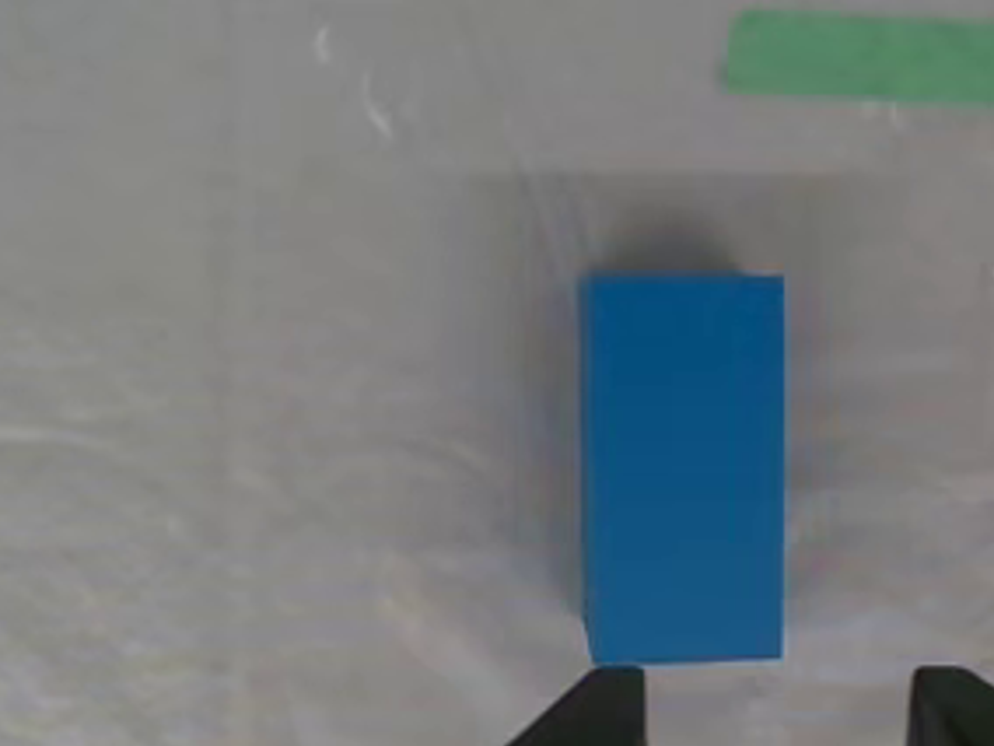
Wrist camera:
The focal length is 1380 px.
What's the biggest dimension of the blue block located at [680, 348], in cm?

7.8

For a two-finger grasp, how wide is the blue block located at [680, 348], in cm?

4.1

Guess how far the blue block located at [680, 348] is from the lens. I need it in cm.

27.5

